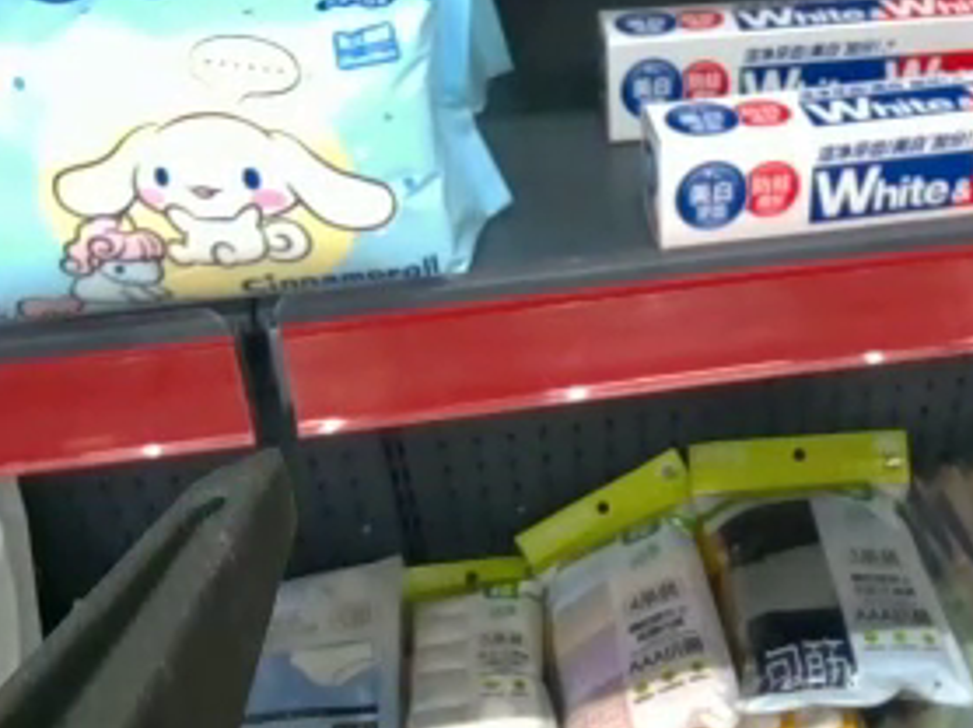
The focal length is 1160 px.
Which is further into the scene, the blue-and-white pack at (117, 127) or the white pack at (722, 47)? white pack
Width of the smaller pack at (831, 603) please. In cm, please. 12.8
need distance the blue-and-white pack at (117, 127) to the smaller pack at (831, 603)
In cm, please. 47.1
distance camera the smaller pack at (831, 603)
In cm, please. 69.6
